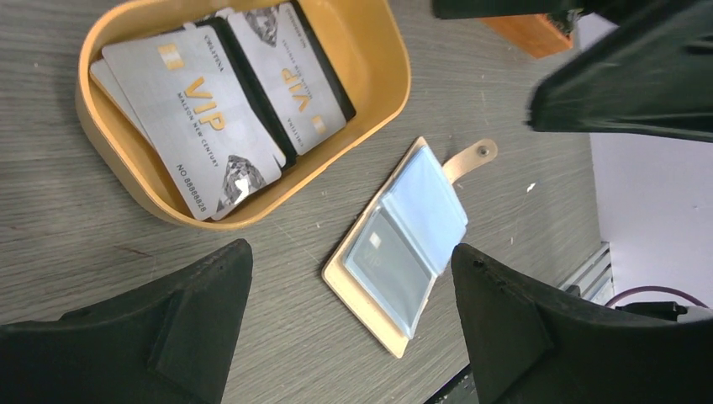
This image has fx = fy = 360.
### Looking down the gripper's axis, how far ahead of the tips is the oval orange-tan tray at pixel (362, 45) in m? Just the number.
0.173

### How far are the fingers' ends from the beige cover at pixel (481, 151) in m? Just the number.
0.232

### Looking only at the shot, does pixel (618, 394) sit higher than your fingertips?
no

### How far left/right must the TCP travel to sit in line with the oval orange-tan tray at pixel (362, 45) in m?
right 0.007

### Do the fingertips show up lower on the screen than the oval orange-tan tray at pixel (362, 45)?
yes

